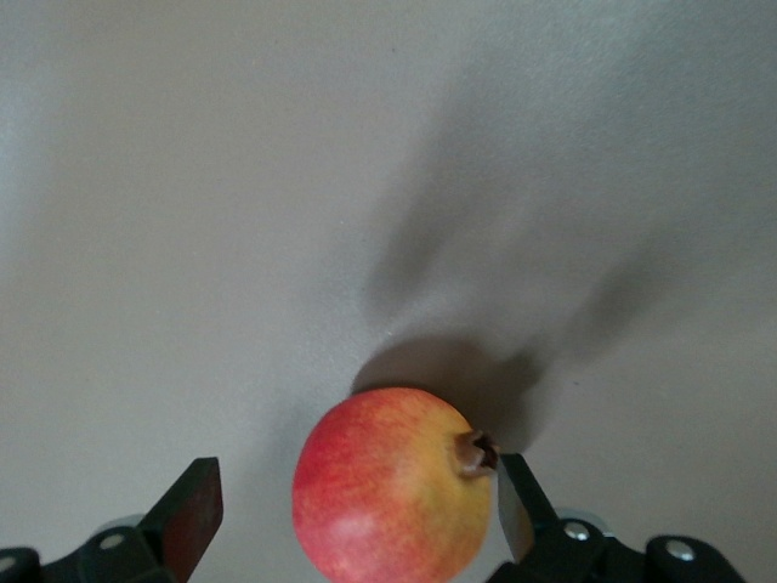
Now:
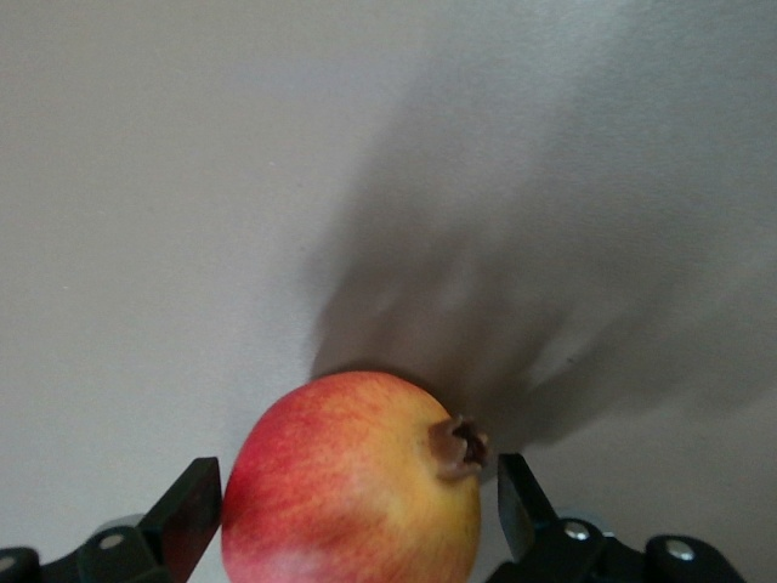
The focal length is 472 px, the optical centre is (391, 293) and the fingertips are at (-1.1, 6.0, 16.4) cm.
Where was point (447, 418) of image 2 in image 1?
[469, 430]
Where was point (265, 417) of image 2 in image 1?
[327, 419]
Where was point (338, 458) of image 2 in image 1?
[388, 455]
